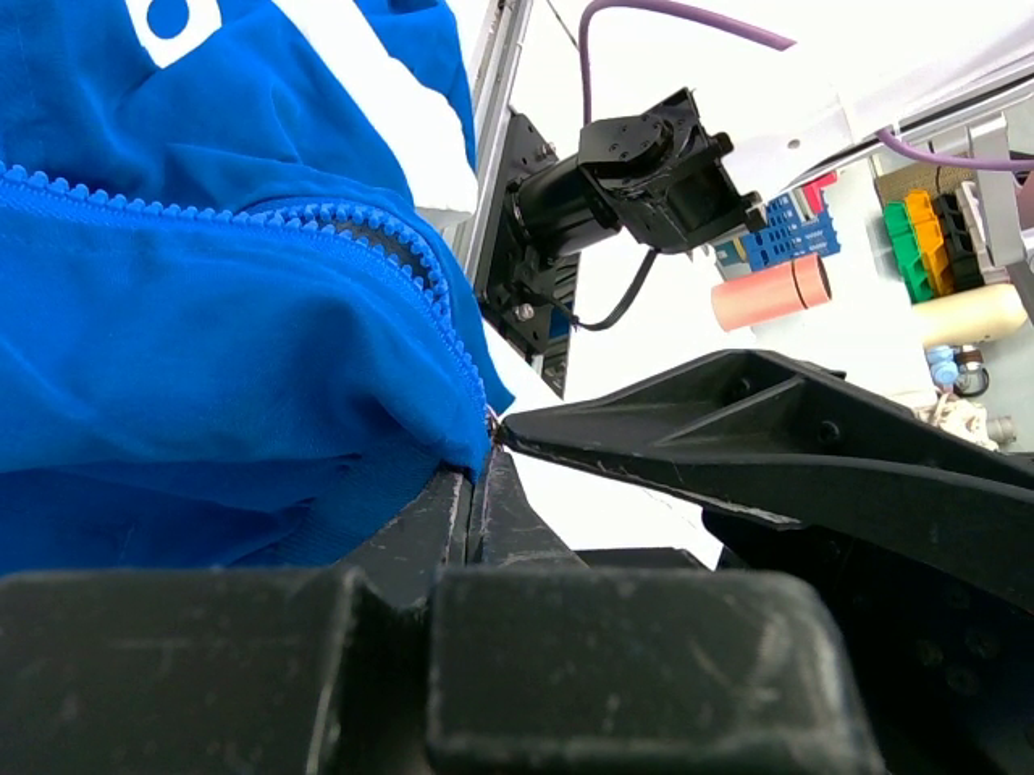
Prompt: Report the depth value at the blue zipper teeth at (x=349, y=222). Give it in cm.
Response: 13.3 cm

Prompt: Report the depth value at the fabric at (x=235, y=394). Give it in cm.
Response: 11.5 cm

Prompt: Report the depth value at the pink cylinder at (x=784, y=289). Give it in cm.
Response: 76.8 cm

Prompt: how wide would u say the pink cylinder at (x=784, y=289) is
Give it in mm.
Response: 60 mm

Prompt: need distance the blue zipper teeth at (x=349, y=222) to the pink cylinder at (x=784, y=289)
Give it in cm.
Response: 74.2 cm

